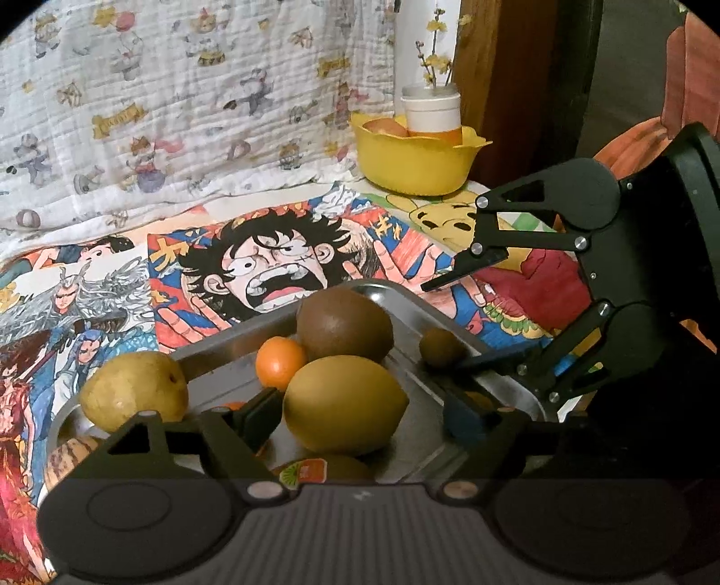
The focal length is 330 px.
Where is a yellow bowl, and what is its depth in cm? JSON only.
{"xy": [408, 165], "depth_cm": 41.5}
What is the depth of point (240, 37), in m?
0.291
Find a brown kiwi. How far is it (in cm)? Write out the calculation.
Position in the image: (338, 321)
Endpoints: (297, 322), (391, 325)
Size in pixels = √((391 - 297)² + (325 - 322)²) = 94 px
Physical size ≈ 6.0 cm
Depth = focal length · physical size / size in pixels = 330 · 6.0 / 94 = 21.1 cm
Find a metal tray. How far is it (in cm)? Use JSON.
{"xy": [218, 366], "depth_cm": 21.8}
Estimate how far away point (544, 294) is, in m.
0.309
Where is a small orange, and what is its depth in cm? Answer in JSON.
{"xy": [281, 356], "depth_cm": 19.4}
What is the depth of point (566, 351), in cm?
16.6
